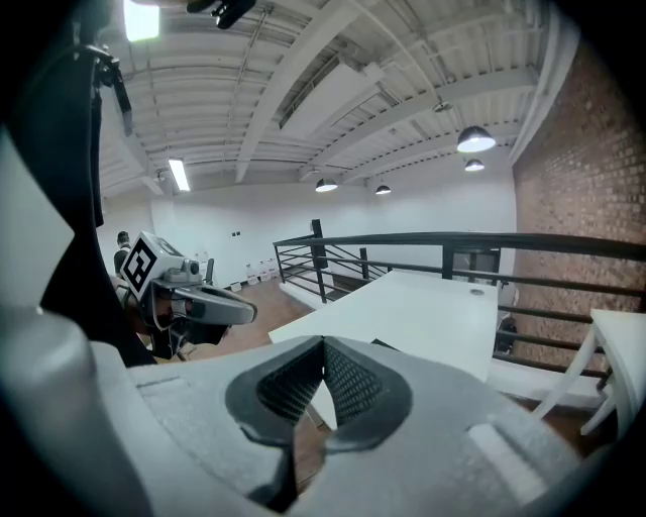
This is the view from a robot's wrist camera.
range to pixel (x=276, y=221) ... 4.118m
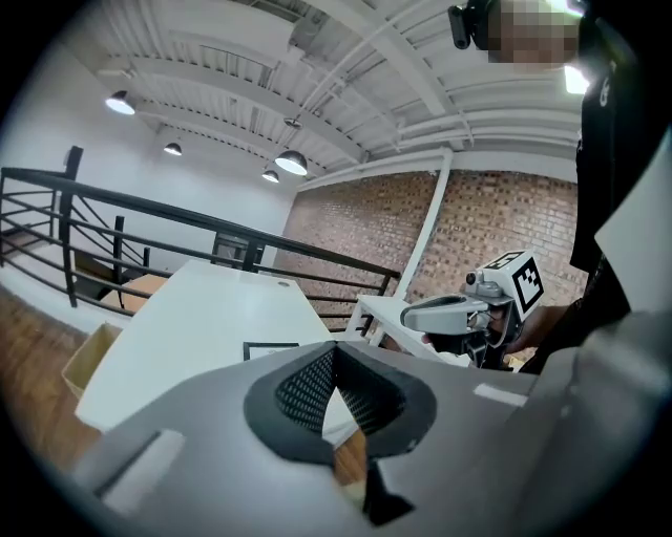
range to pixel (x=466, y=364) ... 0.581m
